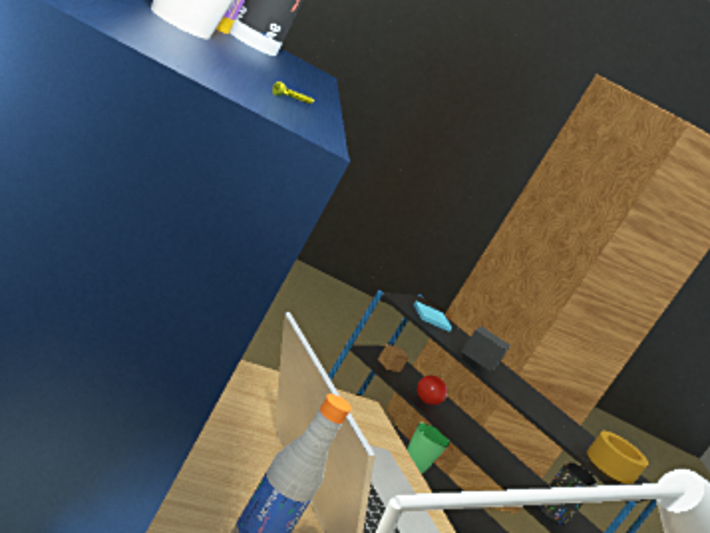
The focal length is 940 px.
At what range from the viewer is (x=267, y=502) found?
1.017 meters

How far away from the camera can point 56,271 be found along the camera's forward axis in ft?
2.304

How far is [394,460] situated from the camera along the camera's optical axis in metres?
1.472

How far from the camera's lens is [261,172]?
2.245ft

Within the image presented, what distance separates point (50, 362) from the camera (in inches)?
28.62

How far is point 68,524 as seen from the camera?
0.777 m

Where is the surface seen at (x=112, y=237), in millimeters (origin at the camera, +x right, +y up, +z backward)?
(-183, 22, -696)

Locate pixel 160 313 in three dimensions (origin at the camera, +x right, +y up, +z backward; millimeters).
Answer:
(-152, -37, -717)

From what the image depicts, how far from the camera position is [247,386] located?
4.798 ft

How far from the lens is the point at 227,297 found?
0.715 metres

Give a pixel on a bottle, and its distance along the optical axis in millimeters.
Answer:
[285, 492], 1009 millimeters

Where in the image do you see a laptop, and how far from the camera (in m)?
(347,488), 1.115 m
